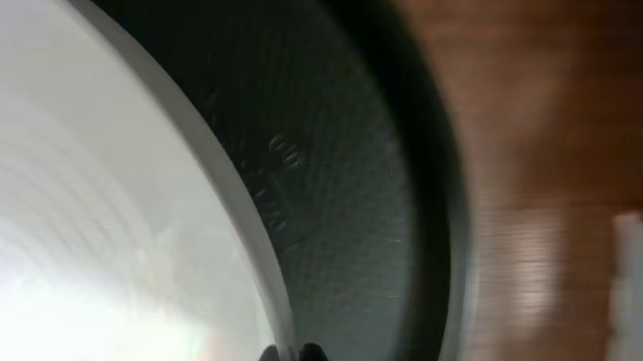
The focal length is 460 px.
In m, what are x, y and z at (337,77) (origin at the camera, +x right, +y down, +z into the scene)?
(0.006, -0.040, 0.186)

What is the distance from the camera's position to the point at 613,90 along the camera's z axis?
206 mm

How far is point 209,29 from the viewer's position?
17.9 centimetres

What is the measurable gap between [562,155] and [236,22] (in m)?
0.150

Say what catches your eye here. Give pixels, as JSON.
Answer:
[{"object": "grey-white plate", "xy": [29, 233]}]

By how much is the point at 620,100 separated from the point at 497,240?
3.15 inches

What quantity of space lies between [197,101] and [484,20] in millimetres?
121

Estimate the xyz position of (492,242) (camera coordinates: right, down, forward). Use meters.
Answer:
(0.077, 0.028, 0.211)

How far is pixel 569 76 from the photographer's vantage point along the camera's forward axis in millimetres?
203

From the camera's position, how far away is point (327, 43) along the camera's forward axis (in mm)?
183

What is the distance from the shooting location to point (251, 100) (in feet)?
0.605

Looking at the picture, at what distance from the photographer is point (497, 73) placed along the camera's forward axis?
199 millimetres

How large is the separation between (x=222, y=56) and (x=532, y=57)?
128 mm

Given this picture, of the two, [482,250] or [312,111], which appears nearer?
[312,111]

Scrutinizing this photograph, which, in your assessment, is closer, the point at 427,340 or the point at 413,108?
the point at 413,108

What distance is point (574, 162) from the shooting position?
0.686 feet

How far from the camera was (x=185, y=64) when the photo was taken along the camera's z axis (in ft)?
0.589
